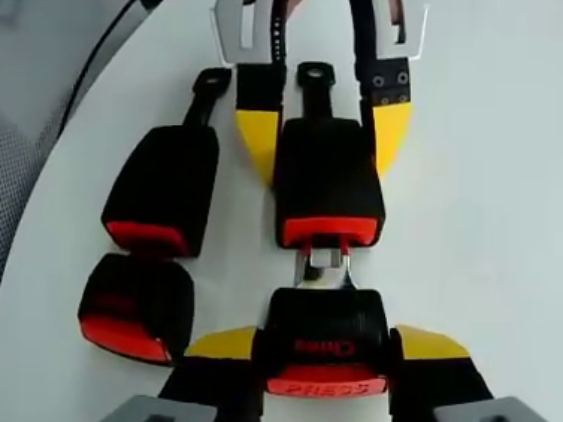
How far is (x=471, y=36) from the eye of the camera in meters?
0.285

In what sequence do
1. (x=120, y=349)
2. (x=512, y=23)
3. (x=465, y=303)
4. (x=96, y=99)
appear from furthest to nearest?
(x=512, y=23) → (x=96, y=99) → (x=465, y=303) → (x=120, y=349)

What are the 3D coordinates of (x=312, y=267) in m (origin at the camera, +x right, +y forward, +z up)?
(0.015, 0.148, -0.027)

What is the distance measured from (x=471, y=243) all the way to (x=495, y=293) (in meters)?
0.033

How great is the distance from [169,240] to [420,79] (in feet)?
0.766

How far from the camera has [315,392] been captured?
11.2 centimetres

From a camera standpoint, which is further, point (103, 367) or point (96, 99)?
point (96, 99)

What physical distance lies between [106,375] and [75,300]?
0.048 meters

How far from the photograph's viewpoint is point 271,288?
154 millimetres

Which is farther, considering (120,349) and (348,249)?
(348,249)

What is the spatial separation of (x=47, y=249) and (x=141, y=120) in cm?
12.0

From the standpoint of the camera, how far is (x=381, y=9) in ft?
0.380

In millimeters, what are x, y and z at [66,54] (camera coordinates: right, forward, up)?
(-231, 246, 159)

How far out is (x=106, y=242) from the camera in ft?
0.558

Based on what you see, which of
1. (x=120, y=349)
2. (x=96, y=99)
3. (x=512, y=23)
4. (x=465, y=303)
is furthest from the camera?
(x=512, y=23)

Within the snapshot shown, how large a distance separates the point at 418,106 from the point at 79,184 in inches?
10.23

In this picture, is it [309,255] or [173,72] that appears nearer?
[309,255]

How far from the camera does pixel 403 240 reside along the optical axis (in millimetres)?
163

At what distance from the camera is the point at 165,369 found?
13.4cm

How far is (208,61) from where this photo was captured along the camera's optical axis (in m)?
0.259

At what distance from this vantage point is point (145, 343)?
0.115m

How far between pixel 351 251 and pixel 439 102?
15.5 cm

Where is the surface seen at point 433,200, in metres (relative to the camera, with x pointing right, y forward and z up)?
(0.091, 0.176, 0.006)
